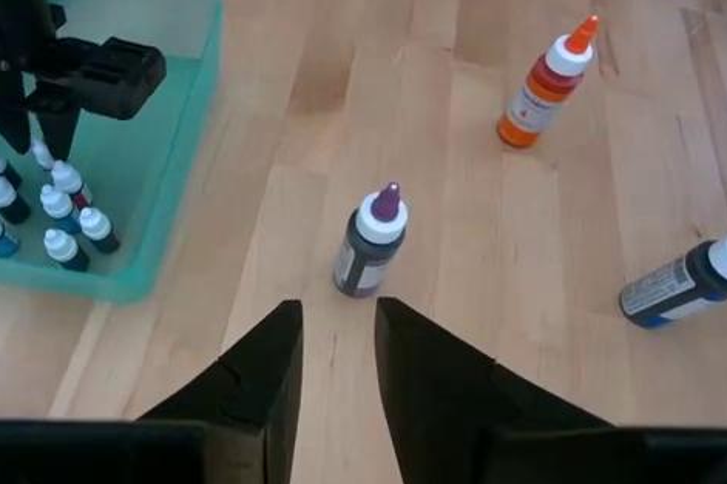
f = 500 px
<question>If you flipped this picture across its vertical axis, on which side of the purple-capped bottle @ <377, 222> would the small white-capped bottle @ <96, 225> be: left or right?</question>
<answer>right</answer>
<question>To stop the small white-capped bottle @ <96, 225> from being pushed sideways into the blue-capped bottle @ <713, 273>, which side of the small white-capped bottle @ <96, 225> should a stopper go on, left or right, as the camera sees it?</question>
<answer>right</answer>
<question>Starting at the purple-capped bottle @ <377, 222> and applying the offset to the blue-capped bottle @ <713, 273> twice, on which side of the blue-capped bottle @ <713, 273> do you land, right or left?</question>
<answer>right</answer>
